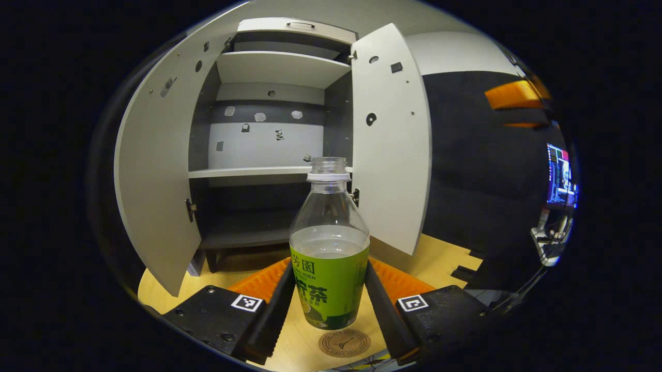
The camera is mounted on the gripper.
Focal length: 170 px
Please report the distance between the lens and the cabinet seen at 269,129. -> 60.8 cm
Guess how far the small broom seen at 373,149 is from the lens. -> Small broom not found
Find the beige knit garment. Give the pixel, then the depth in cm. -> No beige knit garment in view
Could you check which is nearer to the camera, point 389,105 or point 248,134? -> Point 389,105
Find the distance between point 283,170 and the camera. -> 39.7 cm
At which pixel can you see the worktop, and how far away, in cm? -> 439,258, 44.2 cm
